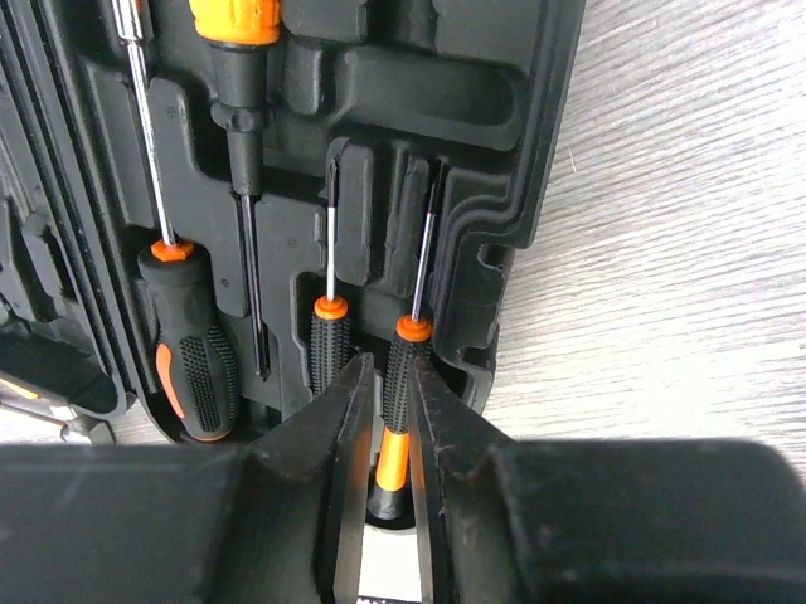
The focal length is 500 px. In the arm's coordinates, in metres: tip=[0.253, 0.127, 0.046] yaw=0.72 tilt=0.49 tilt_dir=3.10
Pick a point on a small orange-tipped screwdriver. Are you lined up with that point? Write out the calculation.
Small orange-tipped screwdriver: at (412, 334)
Spot straight below the gripper: (398, 351)
Gap right in the picture ~ 0.004 m
Gap up in the picture ~ 0.007 m
Picture right, in the arm's axes = (cos(yaw), sin(yaw)) = (cos(0.72), sin(0.72)) = (0.752, 0.659)
Picture up, in the arm's axes = (-sin(yaw), cos(yaw)) = (-0.659, 0.752)
Move = gap right * picture right + gap up * picture up = 0.004 * (0.752, 0.659) + 0.007 * (-0.659, 0.752) = (-0.002, 0.008) m
Target = tip + move = (0.253, 0.127) + (-0.002, 0.008) = (0.251, 0.135) m
Distance to move = sqrt((-0.002)**2 + 0.008**2) = 0.008 m
Lined up (within 0.02 m)? 0.008 < 0.02, so yes
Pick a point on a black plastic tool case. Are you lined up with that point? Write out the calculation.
Black plastic tool case: at (391, 87)
Spot straight below the gripper: (398, 351)
Gap right in the picture ~ -0.007 m
Gap up in the picture ~ 0.075 m
Picture right, in the arm's axes = (cos(yaw), sin(yaw)) = (cos(0.72), sin(0.72)) = (0.752, 0.659)
Picture up, in the arm's axes = (-sin(yaw), cos(yaw)) = (-0.659, 0.752)
Move = gap right * picture right + gap up * picture up = -0.007 * (0.752, 0.659) + 0.075 * (-0.659, 0.752) = (-0.055, 0.052) m
Target = tip + move = (0.253, 0.127) + (-0.055, 0.052) = (0.198, 0.179) m
Distance to move = sqrt((-0.055)**2 + 0.052**2) = 0.076 m
Lined up (within 0.02 m)? 0.076 >= 0.02, so no
